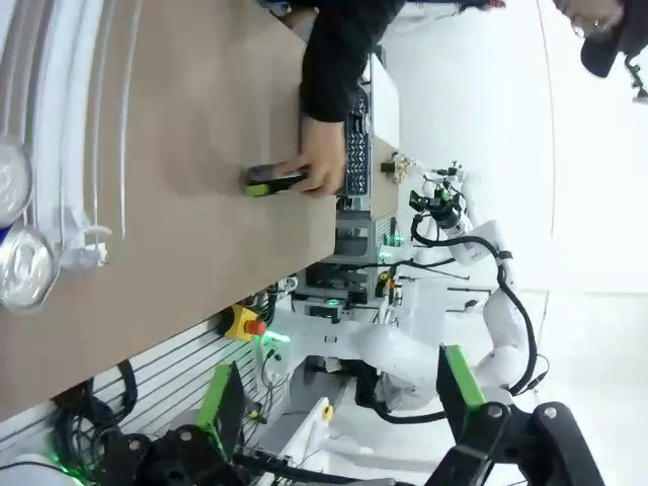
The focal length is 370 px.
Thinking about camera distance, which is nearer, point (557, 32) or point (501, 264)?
point (501, 264)

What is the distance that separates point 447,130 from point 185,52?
4.207 metres

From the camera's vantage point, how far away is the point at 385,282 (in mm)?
2934

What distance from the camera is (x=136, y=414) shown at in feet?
1.868

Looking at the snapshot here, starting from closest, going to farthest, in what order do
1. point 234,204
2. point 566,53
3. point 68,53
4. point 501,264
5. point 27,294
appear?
point 27,294
point 68,53
point 234,204
point 501,264
point 566,53

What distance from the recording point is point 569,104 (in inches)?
138.28

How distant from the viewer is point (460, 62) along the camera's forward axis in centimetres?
397.8

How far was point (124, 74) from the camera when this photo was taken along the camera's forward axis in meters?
0.363

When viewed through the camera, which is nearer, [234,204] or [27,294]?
[27,294]

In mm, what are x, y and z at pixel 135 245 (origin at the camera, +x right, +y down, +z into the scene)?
(-235, -4, 416)

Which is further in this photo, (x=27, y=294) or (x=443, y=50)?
(x=443, y=50)

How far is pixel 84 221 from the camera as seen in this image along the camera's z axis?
0.287m

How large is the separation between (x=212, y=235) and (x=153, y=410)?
0.371m

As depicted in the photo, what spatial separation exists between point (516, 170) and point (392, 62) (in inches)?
81.84

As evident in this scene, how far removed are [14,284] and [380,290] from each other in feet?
9.385

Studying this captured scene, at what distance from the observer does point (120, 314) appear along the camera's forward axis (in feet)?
1.300

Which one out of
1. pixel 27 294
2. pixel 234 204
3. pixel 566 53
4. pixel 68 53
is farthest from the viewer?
pixel 566 53

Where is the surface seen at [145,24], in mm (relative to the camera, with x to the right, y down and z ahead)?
(-232, -290, 374)

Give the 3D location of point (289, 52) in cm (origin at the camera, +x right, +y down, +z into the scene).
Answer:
(-8.3, -45.8, 77.0)

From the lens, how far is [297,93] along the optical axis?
836 mm

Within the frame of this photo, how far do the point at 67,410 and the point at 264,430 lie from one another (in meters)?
0.754

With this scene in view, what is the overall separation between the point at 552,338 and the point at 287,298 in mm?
4065

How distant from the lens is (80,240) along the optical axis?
310 millimetres
